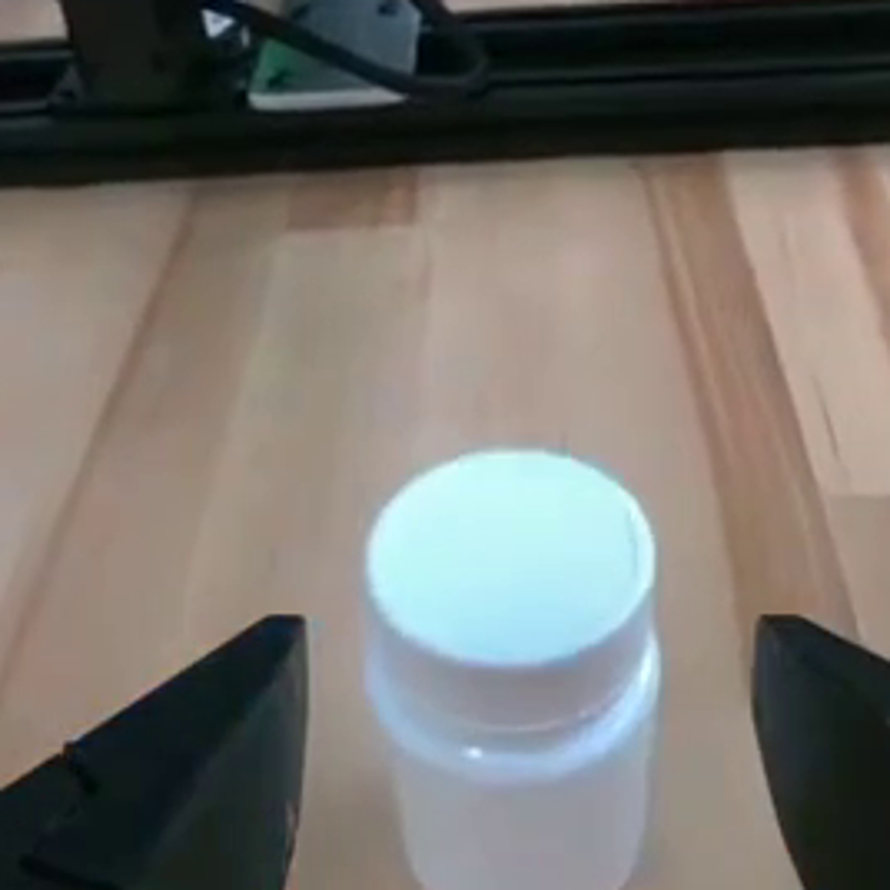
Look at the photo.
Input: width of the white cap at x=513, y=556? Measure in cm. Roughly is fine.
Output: About 3 centimeters.
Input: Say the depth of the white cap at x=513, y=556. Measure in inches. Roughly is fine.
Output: It's 5 inches away.
